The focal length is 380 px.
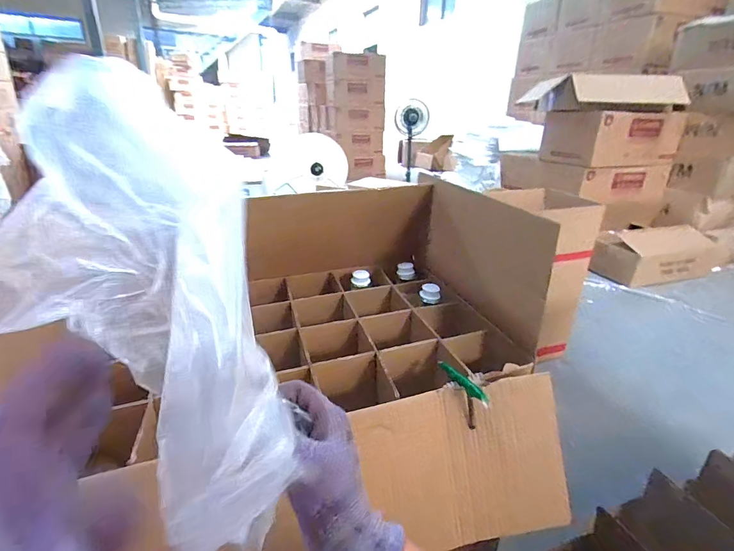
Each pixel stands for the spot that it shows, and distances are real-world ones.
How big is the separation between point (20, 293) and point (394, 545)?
0.300m

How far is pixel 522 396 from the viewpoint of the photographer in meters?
0.545

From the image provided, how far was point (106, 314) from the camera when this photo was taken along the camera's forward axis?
0.270m

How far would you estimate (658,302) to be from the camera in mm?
1754

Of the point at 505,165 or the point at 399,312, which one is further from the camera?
the point at 505,165

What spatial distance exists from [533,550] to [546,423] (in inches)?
19.44

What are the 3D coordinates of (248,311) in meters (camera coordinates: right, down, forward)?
(-0.073, 0.022, 0.232)

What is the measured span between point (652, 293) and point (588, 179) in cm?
63.9

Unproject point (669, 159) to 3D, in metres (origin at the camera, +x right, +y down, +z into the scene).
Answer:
(1.519, -0.583, 1.892)

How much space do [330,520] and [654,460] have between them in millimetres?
1529

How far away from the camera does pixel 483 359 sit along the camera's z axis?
682 millimetres

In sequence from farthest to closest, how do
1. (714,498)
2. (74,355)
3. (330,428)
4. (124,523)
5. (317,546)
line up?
(714,498), (330,428), (317,546), (74,355), (124,523)

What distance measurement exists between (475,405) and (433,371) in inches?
6.16

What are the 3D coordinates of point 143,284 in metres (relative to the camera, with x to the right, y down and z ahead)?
(-0.168, 0.007, 0.283)

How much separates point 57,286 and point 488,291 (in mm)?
612

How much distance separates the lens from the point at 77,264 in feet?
0.845

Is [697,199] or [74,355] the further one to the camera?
[697,199]

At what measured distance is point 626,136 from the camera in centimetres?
198.1

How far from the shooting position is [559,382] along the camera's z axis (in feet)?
4.845

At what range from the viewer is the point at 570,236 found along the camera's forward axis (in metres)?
1.355

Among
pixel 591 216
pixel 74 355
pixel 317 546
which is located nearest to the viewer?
pixel 74 355

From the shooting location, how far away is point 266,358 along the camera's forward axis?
0.228 meters

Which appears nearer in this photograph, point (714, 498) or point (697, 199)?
point (714, 498)
